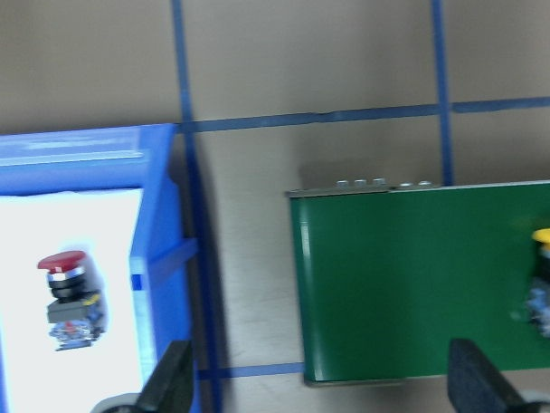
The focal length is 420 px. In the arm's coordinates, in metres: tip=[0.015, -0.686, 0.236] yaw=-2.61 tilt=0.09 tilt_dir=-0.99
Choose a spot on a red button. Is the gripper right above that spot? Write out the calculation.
Red button: at (61, 263)
Where the gripper would land: (310, 264)
Gap right in the picture: about -0.202 m
Gap up in the picture: about 0.004 m
Picture right, in the arm's axes = (cos(yaw), sin(yaw)) = (cos(-2.61), sin(-2.61)) = (-0.862, -0.507)
Picture up, in the arm's axes = (-sin(yaw), cos(yaw)) = (0.507, -0.862)
Move = gap right * picture right + gap up * picture up = -0.202 * (-0.862, -0.507) + 0.004 * (0.507, -0.862) = (0.176, 0.099) m
Goal = tip + move = (0.015, -0.686) + (0.176, 0.099) = (0.191, -0.587) m
Length of the move = sqrt(0.176^2 + 0.099^2) = 0.202 m
Lined up (within 0.02 m)? 0.202 >= 0.02, so no
